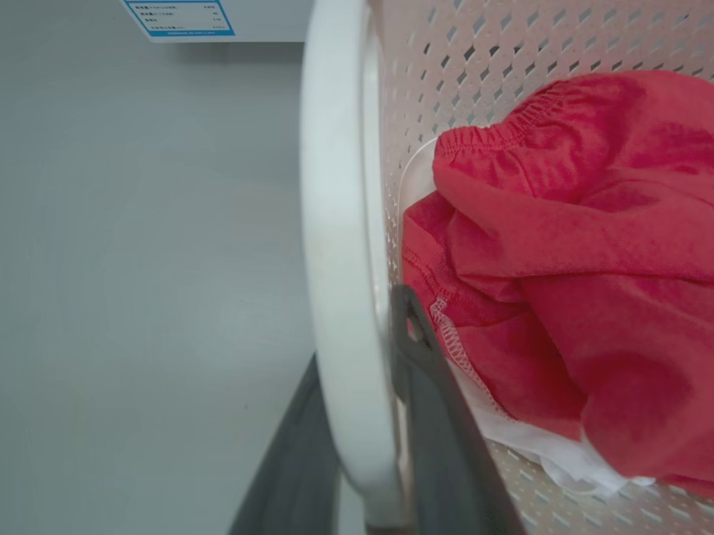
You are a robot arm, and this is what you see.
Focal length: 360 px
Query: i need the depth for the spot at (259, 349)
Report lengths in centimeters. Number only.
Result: 22.7
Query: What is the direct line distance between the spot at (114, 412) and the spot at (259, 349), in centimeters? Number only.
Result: 9.4
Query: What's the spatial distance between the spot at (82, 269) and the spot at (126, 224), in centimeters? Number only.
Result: 3.9
